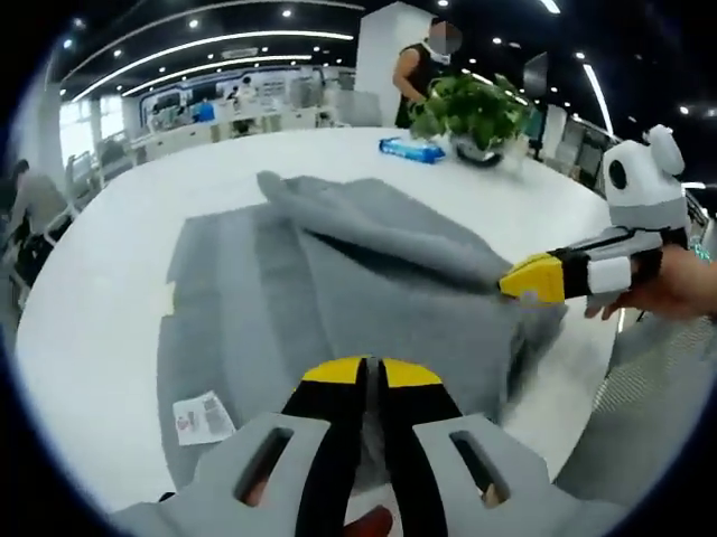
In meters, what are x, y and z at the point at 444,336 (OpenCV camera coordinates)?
(0.050, 0.049, 0.145)

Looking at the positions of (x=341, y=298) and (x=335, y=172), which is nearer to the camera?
(x=341, y=298)

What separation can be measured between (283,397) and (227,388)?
0.038 meters

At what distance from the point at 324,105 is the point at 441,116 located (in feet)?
9.209

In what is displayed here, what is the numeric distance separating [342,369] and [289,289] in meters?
0.109

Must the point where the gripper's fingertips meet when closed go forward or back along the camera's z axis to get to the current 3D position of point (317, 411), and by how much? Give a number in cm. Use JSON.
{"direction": "back", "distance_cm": 5.8}

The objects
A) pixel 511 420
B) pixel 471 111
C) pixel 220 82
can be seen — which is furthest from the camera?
pixel 220 82

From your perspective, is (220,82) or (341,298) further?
(220,82)

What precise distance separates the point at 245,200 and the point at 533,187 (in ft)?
2.505

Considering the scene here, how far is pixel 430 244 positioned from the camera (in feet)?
0.628

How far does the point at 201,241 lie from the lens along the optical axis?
229 millimetres

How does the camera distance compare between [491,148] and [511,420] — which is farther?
[491,148]

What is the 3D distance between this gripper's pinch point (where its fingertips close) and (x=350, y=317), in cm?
3.8

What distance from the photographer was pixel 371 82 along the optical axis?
2894 mm

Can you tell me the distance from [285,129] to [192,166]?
2121 millimetres

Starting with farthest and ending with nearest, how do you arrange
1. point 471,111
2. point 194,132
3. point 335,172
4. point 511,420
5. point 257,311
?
point 194,132 > point 471,111 > point 335,172 > point 257,311 > point 511,420

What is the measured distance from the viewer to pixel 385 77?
262.2 centimetres

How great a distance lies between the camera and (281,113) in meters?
2.094

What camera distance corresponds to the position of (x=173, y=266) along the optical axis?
0.190 metres

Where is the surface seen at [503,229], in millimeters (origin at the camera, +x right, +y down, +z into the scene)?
(205, -47, 315)

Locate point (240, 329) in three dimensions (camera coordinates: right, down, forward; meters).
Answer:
(-0.093, 0.050, 0.151)

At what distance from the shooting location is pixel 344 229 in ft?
0.670

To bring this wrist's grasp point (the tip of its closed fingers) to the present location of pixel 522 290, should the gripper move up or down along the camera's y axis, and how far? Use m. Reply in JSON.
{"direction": "up", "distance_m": 0.031}

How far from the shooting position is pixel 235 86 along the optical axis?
358.9cm

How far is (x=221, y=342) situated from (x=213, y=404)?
0.160 ft

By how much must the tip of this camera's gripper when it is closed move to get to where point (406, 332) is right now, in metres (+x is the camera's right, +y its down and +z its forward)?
(0.028, -0.004, 0.024)

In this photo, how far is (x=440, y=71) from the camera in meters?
1.210
